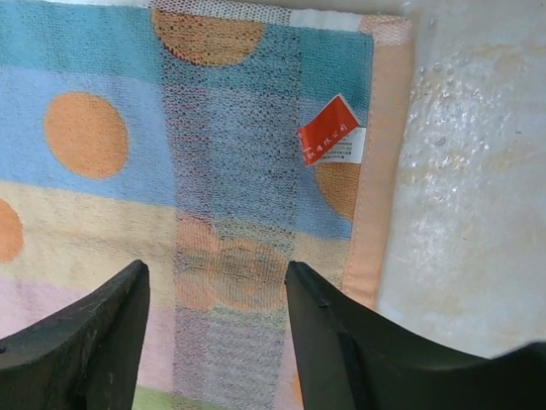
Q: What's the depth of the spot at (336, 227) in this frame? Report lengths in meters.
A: 0.199
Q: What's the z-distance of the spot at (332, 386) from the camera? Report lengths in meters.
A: 0.090
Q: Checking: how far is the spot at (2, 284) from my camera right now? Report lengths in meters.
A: 0.247
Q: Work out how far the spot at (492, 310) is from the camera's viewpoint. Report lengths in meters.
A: 0.201
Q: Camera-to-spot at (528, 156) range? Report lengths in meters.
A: 0.176
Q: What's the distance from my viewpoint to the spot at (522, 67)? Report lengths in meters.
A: 0.166
